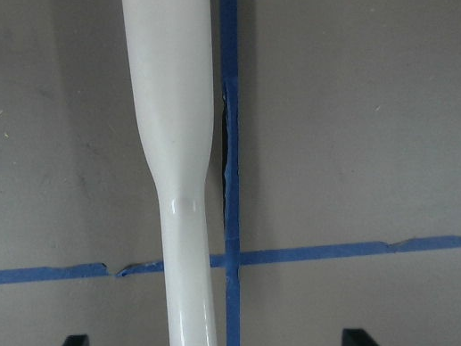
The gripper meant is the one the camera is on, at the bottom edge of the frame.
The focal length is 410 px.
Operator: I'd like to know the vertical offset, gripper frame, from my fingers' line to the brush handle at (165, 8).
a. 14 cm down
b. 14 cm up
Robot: b
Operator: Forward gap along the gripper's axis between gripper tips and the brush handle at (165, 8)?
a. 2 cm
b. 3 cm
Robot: b
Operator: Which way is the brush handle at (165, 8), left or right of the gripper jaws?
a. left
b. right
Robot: a
